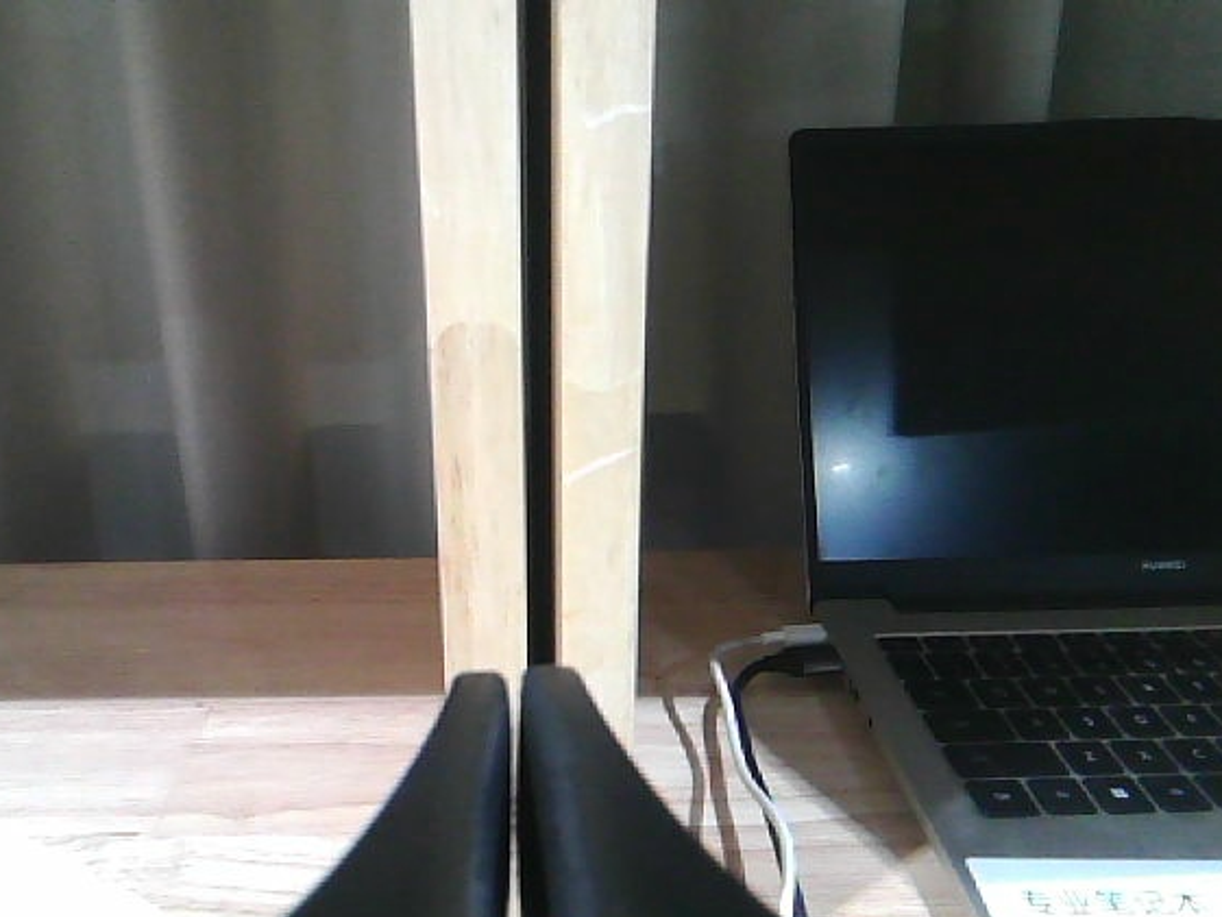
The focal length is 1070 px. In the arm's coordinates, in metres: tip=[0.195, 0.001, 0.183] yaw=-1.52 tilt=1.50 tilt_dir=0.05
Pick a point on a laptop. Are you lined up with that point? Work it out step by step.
Laptop: at (1057, 436)
Where the gripper would land, going straight down: below the picture
Gap right in the picture ≈ 0.236 m
Gap up in the picture ≈ 0.325 m
Picture right, in the arm's axes = (cos(yaw), sin(yaw)) = (cos(-1.52), sin(-1.52)) = (0.051, -0.999)
Picture up, in the arm's axes = (-sin(yaw), cos(yaw)) = (0.999, 0.051)
Move = gap right × picture right + gap up × picture up = 0.236 × (0.051, -0.999) + 0.325 × (0.999, 0.051) = (0.337, -0.219) m
New position = tip + move = (0.195, 0.001) + (0.337, -0.219) = (0.532, -0.218) m
Distance to move = √(0.337² + (-0.219)²) = 0.402 m
Lined up (within 0.02 m)? 0.402 ≥ 0.02, so no
